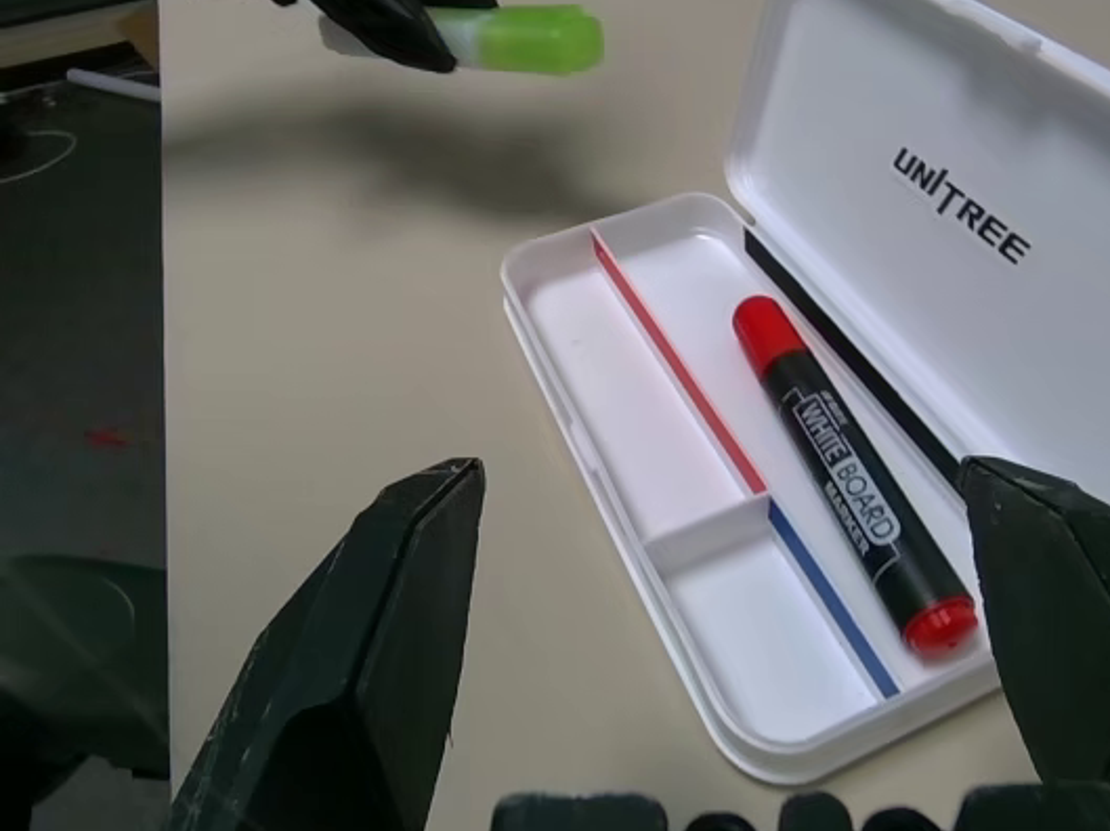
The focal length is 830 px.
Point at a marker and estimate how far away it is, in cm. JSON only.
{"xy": [911, 576], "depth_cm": 18.4}
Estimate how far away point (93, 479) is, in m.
1.272
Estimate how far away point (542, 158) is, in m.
0.346
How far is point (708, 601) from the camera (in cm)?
19.7
